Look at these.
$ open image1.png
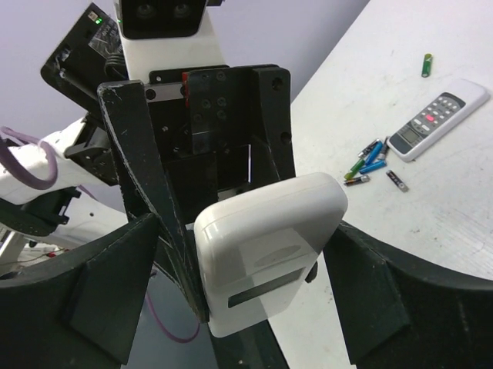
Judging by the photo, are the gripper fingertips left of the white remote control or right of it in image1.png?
left

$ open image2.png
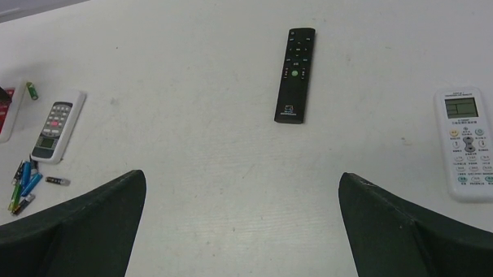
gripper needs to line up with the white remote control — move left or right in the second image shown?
right

